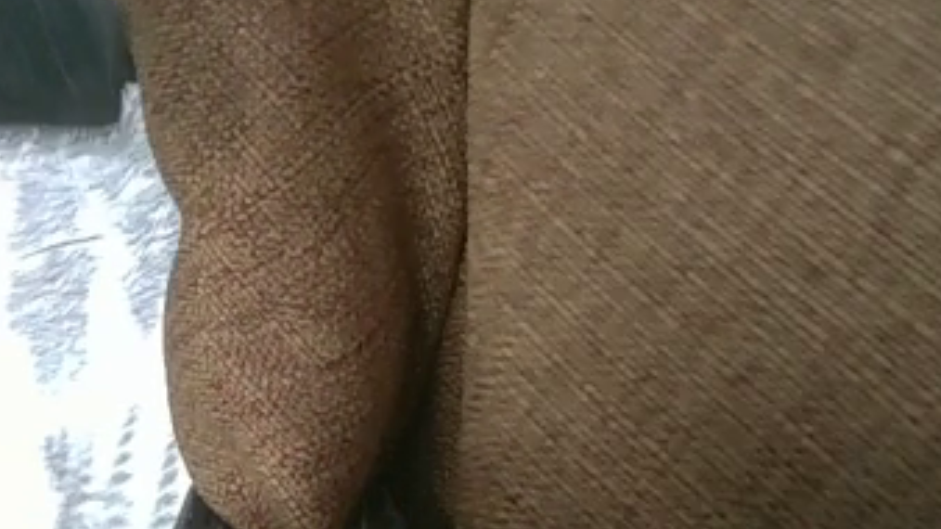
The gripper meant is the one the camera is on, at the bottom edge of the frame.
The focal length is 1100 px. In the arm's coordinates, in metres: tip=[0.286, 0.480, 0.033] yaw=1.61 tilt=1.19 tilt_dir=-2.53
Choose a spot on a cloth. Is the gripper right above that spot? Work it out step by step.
Cloth: at (675, 90)
Where the gripper would land: (338, 506)
Gap right in the picture ≈ 0.052 m
Gap up in the picture ≈ 0.048 m
Picture right, in the arm's axes = (cos(yaw), sin(yaw)) = (cos(1.61), sin(1.61)) = (-0.039, 0.999)
Picture up, in the arm's axes = (-sin(yaw), cos(yaw)) = (-0.999, -0.039)
Move = gap right * picture right + gap up * picture up = 0.052 * (-0.039, 0.999) + 0.048 * (-0.999, -0.039) = (-0.050, 0.050) m
New position = tip + move = (0.286, 0.480) + (-0.050, 0.050) = (0.236, 0.530) m
Length of the move = sqrt((-0.050)^2 + 0.050^2) = 0.071 m
Lined up (within 0.02 m)? 0.071 >= 0.02, so no
